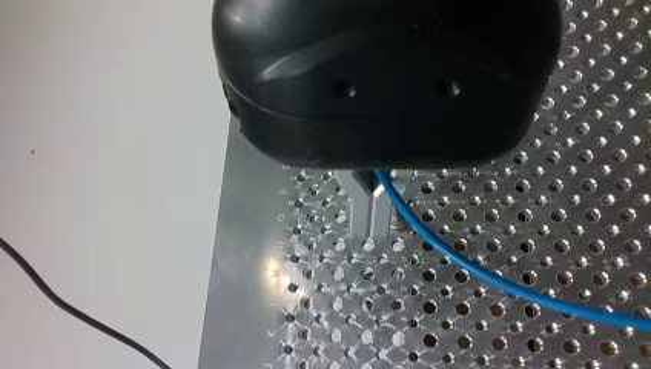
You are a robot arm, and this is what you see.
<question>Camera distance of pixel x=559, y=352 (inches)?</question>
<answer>10.8 inches</answer>
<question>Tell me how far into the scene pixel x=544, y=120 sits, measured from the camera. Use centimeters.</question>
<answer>31.7 centimeters</answer>
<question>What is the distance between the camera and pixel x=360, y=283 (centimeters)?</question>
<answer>30.7 centimeters</answer>
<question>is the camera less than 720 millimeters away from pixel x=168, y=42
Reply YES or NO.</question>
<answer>YES</answer>
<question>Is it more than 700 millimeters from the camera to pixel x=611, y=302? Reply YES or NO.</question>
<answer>NO</answer>
